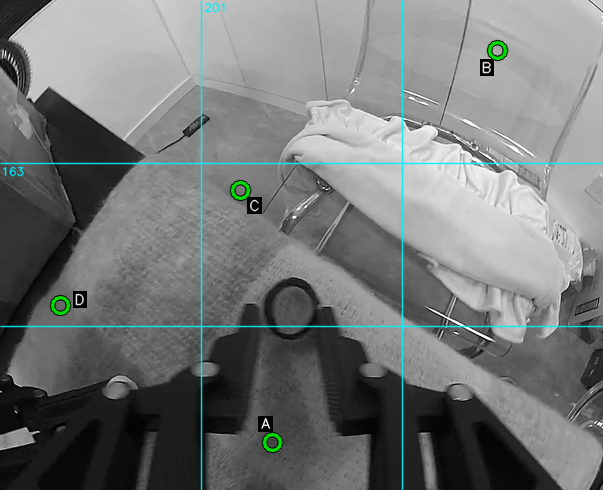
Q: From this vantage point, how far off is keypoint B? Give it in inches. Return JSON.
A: {"result_in": 17.5}
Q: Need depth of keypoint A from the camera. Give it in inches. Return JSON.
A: {"result_in": 4.1}
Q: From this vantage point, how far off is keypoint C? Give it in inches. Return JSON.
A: {"result_in": 42.8}
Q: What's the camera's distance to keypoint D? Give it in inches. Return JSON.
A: {"result_in": 5.6}
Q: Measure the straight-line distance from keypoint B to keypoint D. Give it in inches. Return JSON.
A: {"result_in": 32.9}
